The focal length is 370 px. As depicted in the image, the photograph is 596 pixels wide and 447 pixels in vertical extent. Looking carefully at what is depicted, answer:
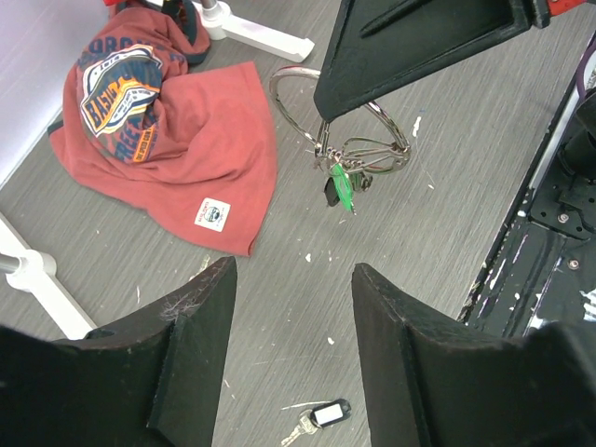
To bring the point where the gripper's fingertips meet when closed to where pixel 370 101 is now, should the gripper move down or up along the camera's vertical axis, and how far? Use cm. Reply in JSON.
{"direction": "up", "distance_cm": 6.4}

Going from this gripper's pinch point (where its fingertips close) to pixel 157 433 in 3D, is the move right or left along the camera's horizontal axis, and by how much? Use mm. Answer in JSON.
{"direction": "left", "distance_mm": 27}

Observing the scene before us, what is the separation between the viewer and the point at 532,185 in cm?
45.0

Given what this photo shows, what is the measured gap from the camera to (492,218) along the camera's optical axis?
17.66 inches

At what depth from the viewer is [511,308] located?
414 millimetres

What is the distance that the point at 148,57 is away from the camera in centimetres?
52.1

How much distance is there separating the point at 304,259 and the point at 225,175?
16.3 cm

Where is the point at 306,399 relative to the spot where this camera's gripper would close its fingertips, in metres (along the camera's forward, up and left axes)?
(0.274, -0.186, -0.012)

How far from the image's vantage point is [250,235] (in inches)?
19.16

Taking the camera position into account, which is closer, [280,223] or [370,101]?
[370,101]

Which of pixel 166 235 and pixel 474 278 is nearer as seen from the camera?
pixel 474 278

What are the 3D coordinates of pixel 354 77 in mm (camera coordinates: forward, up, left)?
(138, 56, -21)

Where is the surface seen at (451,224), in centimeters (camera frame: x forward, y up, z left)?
(45.4, 0.0, -19.1)

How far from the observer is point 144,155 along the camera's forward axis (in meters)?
0.517

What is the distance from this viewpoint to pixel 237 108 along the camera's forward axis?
0.516m

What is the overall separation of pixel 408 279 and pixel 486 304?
0.091 metres

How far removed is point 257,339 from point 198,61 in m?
0.443

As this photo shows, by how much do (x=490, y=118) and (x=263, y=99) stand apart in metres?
0.321

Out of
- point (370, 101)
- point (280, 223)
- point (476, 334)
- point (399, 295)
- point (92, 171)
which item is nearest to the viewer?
point (476, 334)

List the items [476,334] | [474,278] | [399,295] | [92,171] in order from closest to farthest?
[476,334]
[399,295]
[474,278]
[92,171]

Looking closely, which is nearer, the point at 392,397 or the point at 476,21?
the point at 392,397

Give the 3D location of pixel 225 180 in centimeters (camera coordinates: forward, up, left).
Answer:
(51.3, 6.3, 10.2)

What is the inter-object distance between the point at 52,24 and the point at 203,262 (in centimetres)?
46.2

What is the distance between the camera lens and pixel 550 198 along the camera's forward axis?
1.429 ft

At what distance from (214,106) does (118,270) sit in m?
0.268

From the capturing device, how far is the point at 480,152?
18.71 inches

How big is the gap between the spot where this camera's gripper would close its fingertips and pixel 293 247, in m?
0.331
